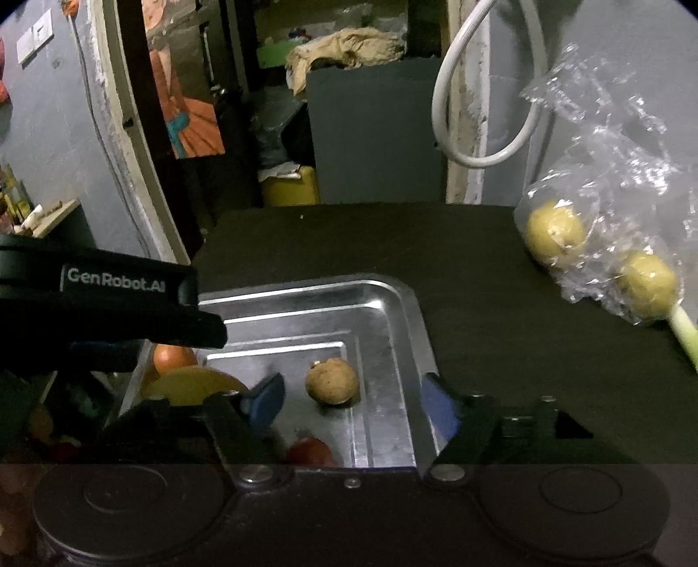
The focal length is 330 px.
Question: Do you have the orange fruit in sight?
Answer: yes

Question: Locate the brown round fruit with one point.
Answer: (331, 380)

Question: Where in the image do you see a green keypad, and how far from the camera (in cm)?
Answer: not in view

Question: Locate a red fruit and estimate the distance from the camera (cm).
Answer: (311, 451), 14.7 cm

